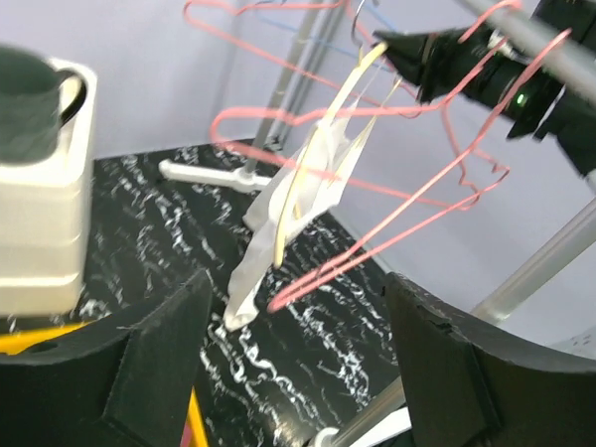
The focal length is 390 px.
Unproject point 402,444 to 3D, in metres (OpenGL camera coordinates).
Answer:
(0.169, -0.356, -0.613)

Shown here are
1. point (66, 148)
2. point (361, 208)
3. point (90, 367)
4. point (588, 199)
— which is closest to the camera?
point (90, 367)

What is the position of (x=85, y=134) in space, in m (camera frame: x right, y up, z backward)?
(-0.244, 0.102, -0.447)

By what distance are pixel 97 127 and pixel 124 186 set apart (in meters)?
0.120

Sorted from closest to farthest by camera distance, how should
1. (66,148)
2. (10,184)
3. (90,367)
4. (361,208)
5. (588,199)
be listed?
(90,367) < (10,184) < (66,148) < (588,199) < (361,208)

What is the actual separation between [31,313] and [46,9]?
42.8cm

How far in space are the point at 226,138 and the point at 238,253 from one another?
1.252ft

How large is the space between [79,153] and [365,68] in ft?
1.089

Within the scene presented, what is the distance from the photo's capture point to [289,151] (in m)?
1.146

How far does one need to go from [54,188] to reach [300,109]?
2.558ft

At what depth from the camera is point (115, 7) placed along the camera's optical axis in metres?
0.606

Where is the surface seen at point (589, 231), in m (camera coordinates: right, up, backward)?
(0.201, -0.006, -0.260)

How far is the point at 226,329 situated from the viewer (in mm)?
641

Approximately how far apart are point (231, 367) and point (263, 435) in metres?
0.109

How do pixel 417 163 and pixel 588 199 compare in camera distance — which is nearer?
pixel 588 199

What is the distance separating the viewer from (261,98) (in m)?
0.989

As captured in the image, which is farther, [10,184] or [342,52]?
[342,52]

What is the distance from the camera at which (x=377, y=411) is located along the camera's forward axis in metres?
0.451

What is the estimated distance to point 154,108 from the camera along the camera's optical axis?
798mm

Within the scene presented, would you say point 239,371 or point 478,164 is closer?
point 239,371

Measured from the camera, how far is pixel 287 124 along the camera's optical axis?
3.637ft

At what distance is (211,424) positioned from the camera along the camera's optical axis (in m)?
0.533

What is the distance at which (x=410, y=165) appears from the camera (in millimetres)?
902
